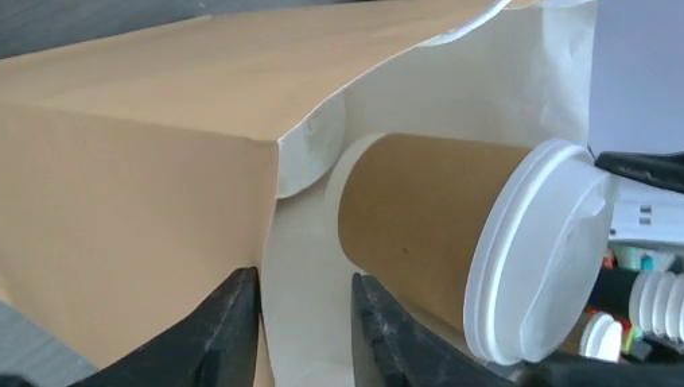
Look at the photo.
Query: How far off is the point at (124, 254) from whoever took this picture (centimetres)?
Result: 18.8 centimetres.
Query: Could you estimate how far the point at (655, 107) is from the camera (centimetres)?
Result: 76.8 centimetres.
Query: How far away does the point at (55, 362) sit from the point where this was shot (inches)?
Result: 15.1 inches.
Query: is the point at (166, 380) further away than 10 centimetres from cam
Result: No.
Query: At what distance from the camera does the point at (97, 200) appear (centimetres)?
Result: 18.6 centimetres.
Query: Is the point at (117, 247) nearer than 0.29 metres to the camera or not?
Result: Yes.
